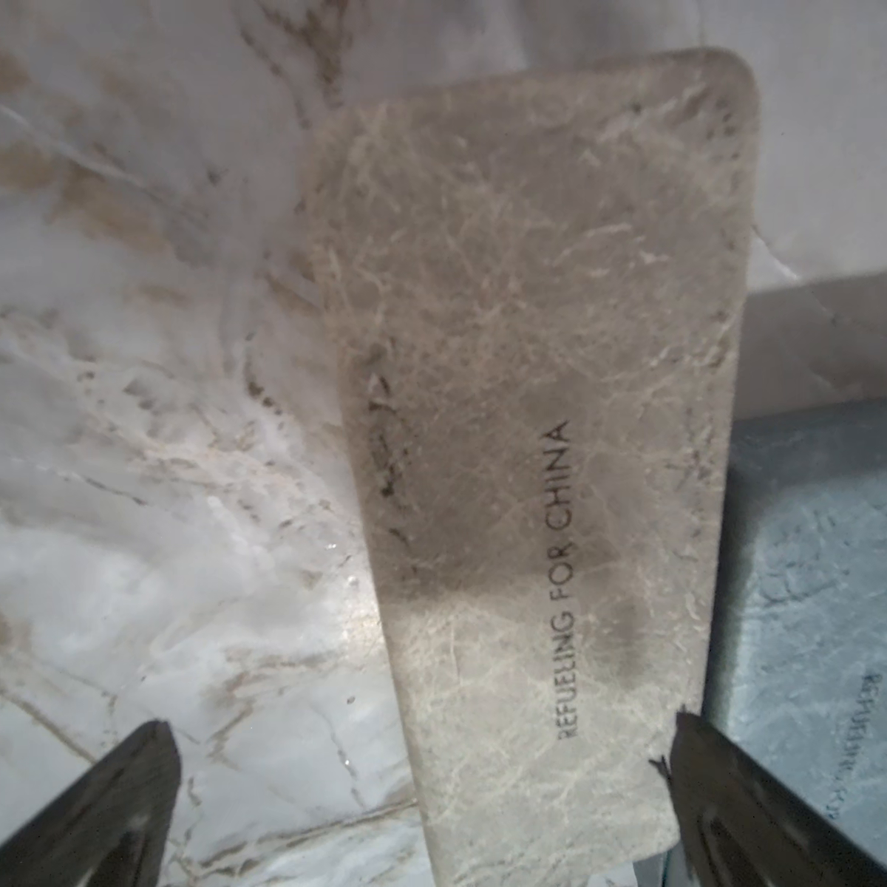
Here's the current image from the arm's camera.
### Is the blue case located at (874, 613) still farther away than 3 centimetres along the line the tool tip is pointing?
No

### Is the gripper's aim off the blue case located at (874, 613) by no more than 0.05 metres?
No

